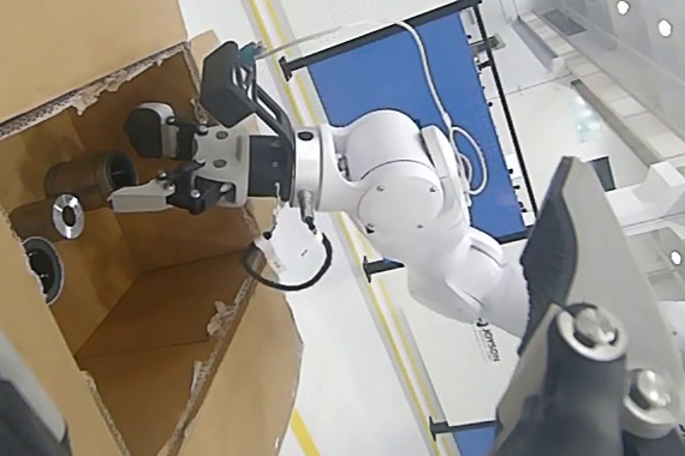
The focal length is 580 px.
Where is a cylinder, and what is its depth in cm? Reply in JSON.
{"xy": [88, 179], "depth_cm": 50.5}
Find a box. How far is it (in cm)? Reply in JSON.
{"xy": [45, 3], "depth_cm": 33.1}
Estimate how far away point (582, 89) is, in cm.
744.9
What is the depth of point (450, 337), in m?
3.836
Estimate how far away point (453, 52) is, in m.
3.012
